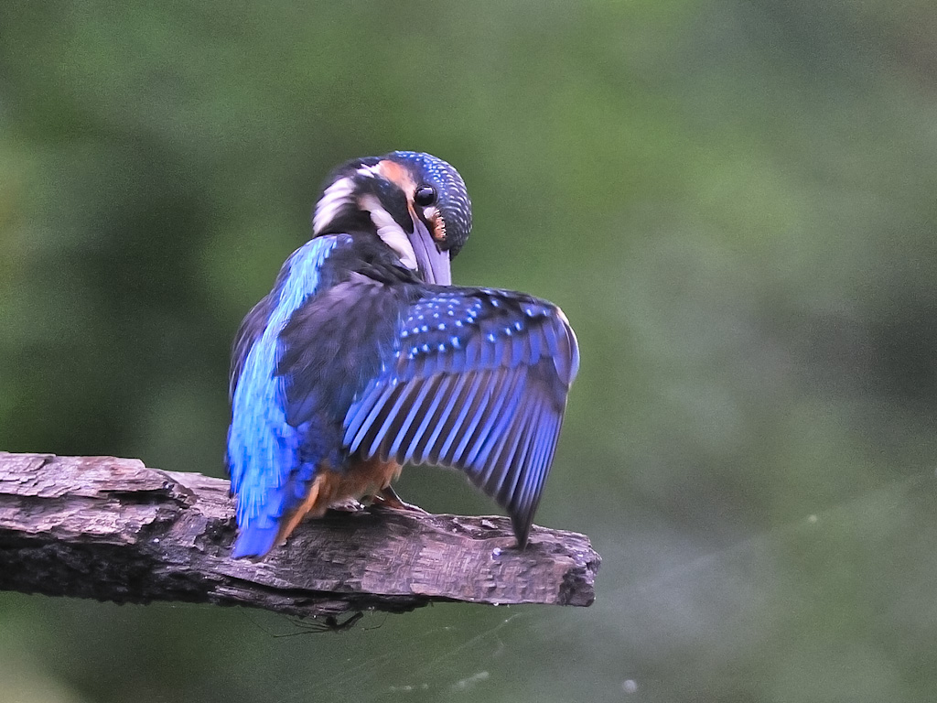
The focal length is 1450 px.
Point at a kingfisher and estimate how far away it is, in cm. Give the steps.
Location: (390, 362)
Opposite edges: (255, 558), (468, 199)
Span in pixels = √((468 - 255)² + (558 - 199)²) = 417 px
Actual span ≈ 12.5 cm
Depth = focal length · actual span / span in pixels = 1450 · 12.5 / 417 = 43.5 cm
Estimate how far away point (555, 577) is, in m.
0.402
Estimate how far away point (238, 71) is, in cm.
61.5
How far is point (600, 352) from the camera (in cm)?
63.4
